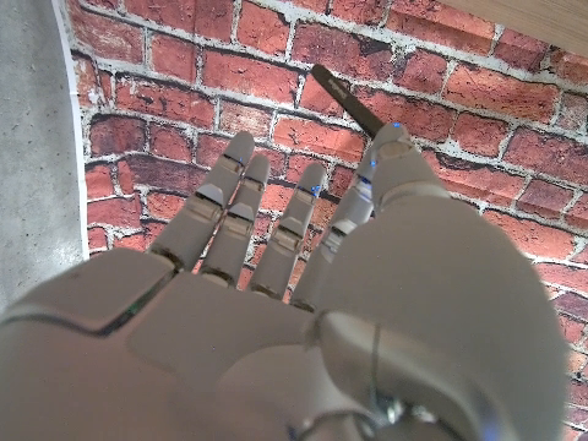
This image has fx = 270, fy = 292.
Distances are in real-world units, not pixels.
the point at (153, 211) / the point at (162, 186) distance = 6 centimetres
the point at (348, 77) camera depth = 52 centimetres
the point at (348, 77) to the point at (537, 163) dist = 36 centimetres
